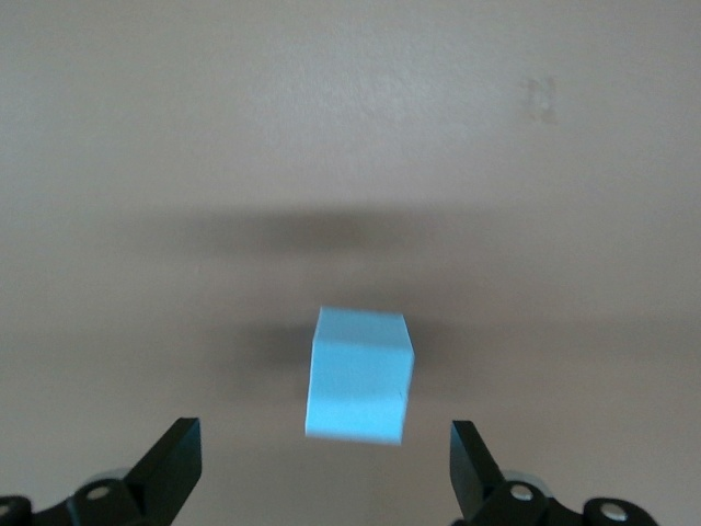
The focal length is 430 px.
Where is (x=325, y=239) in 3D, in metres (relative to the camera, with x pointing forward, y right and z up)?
(0.285, -0.019, 0.019)

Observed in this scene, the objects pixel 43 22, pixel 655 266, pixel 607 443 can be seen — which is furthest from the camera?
pixel 607 443

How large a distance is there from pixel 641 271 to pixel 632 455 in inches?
6.04

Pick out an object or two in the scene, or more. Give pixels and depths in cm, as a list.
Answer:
- block (360, 374): 23.6 cm

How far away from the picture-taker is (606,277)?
29.3 cm

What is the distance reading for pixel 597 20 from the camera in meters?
0.249

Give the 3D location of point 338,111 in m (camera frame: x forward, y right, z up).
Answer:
(0.262, -0.009, 0.097)

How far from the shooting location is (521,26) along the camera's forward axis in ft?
0.819

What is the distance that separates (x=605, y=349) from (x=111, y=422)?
14.76 inches

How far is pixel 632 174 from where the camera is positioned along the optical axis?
0.274 meters

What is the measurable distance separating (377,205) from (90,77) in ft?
0.631

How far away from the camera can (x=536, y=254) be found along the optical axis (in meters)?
0.288

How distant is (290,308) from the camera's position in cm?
29.8

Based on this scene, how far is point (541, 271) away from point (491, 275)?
0.114 ft

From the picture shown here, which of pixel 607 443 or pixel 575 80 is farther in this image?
pixel 607 443

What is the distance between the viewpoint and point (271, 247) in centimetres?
28.6

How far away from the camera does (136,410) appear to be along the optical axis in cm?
32.0
